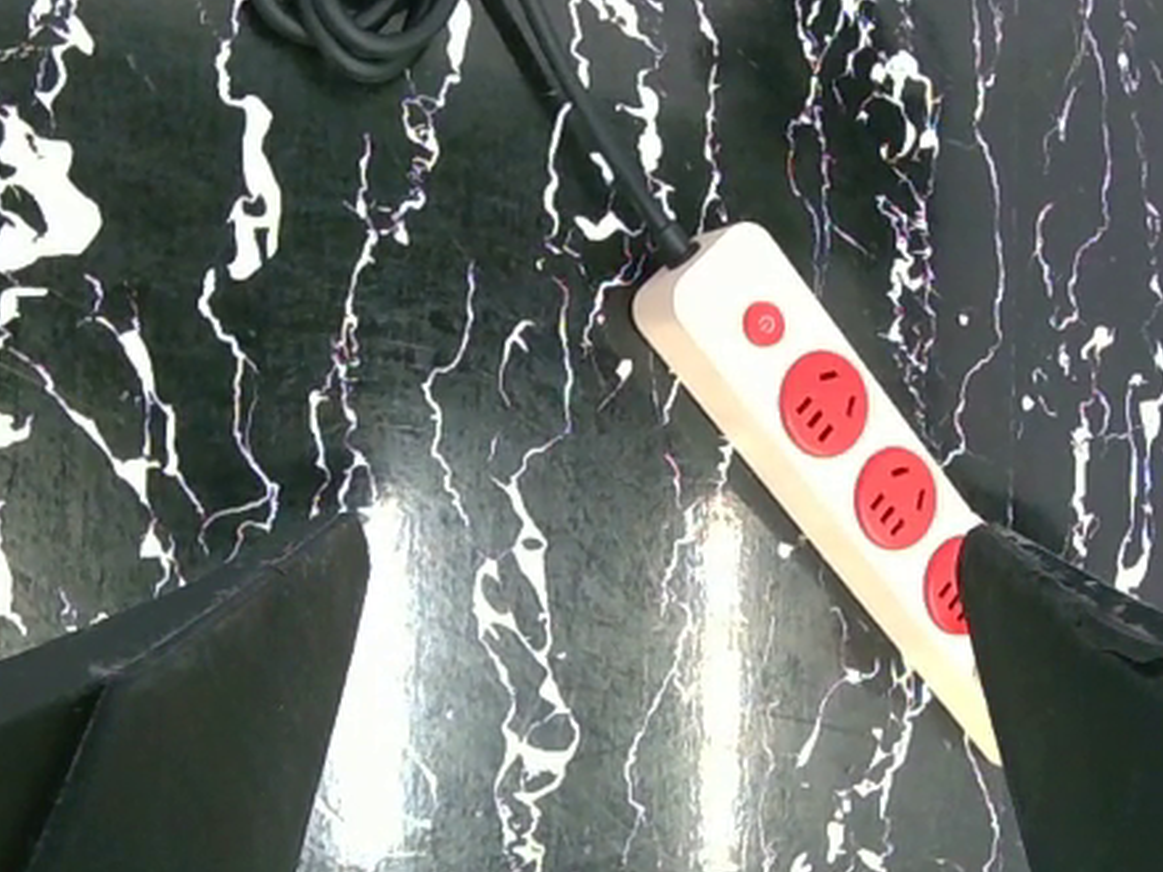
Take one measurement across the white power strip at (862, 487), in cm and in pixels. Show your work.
Physical size ≈ 5.2 cm
Opposite edges: (806, 533), (919, 442)
Apparent size = √((919 - 806)² + (533 - 442)²) = 145 px
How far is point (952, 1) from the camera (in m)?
0.42
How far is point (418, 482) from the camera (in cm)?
31.4
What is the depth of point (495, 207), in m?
0.33
